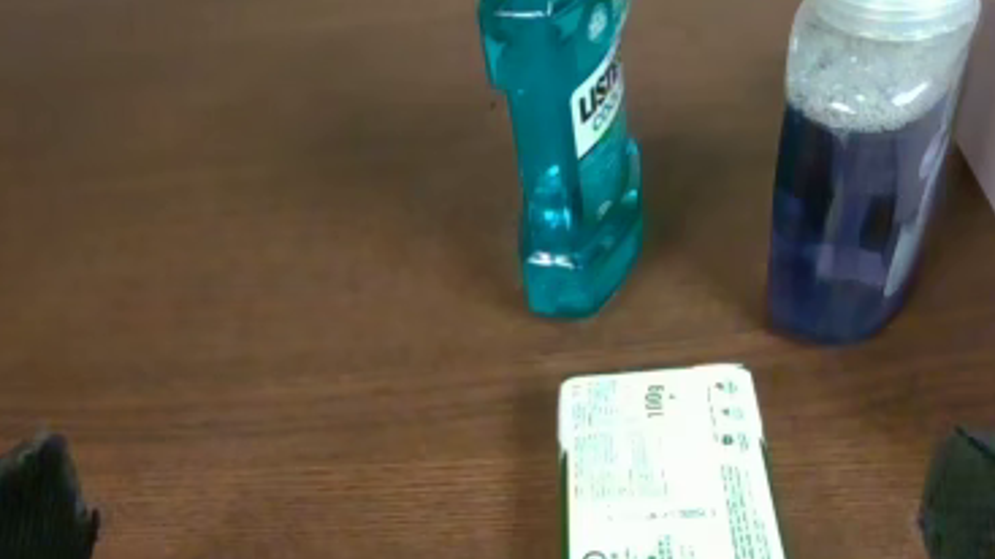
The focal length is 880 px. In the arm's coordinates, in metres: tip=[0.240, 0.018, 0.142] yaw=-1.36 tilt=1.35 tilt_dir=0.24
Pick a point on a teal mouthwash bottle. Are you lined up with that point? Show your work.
Teal mouthwash bottle: at (551, 6)
Spot straight below the gripper: below the picture
Error right in the picture ≈ 0.006 m
Error up in the picture ≈ 0.159 m
Picture right, in the arm's axes = (cos(yaw), sin(yaw)) = (cos(-1.36), sin(-1.36)) = (0.209, -0.978)
Picture up, in the arm's axes = (-sin(yaw), cos(yaw)) = (0.978, 0.209)
Move = error right × picture right + error up × picture up = 0.006 × (0.209, -0.978) + 0.159 × (0.978, 0.209) = (0.157, 0.027) m
Goal = tip + move = (0.240, 0.018) + (0.157, 0.027) = (0.397, 0.045) m
Length of the move = √(0.157² + 0.027²) = 0.159 m
Lined up (within 0.02 m)? 0.159 ≥ 0.02, so no
